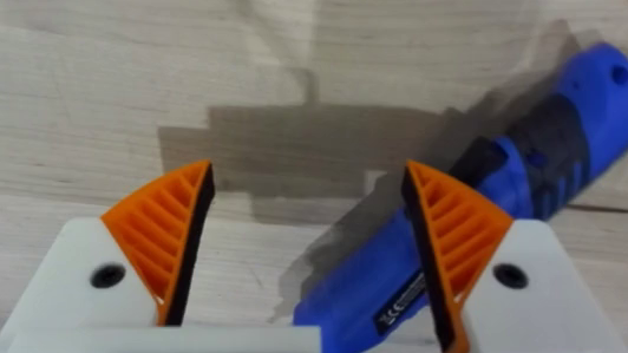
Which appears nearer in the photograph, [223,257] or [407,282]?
[407,282]

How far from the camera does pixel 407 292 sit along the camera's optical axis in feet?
0.663

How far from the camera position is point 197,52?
18.4 centimetres

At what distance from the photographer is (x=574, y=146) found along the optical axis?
0.173m

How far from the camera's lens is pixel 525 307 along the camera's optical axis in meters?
0.101

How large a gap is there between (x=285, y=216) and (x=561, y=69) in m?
0.149

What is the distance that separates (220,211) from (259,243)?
30 millimetres

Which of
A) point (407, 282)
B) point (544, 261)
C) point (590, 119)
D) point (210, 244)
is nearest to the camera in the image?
point (544, 261)

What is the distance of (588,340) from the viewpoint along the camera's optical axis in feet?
0.310

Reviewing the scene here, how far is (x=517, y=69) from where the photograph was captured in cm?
19.1

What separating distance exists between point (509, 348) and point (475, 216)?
5.0 cm

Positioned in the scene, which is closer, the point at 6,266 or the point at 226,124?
the point at 226,124

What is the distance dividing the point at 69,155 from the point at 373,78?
157 millimetres

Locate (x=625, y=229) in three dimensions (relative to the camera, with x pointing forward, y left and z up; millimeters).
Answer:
(246, -172, -29)

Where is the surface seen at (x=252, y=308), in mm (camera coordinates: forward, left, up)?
(278, 40, -85)

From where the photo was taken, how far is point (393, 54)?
18.7 cm

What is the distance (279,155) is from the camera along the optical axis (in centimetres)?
21.4

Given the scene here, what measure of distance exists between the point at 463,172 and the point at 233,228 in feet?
0.411

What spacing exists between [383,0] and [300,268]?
156 millimetres

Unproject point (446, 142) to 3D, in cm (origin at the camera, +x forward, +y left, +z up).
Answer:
(20.8, -6.3, 1.6)

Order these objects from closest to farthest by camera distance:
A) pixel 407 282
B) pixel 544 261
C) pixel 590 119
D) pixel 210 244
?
pixel 544 261 < pixel 590 119 < pixel 407 282 < pixel 210 244

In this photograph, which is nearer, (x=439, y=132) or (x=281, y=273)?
(x=439, y=132)

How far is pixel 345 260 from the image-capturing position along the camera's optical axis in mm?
230
